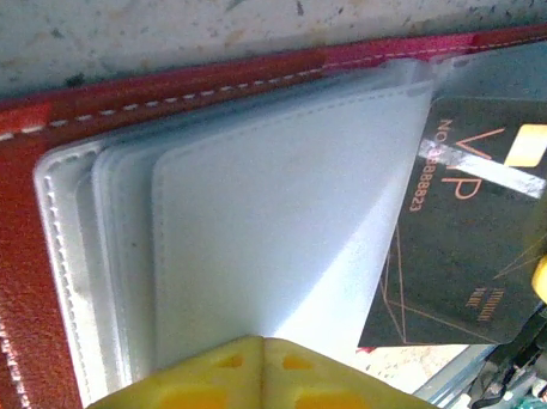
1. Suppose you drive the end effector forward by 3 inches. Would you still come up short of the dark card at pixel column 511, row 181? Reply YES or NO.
NO
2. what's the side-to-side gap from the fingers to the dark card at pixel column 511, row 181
0.058 meters right
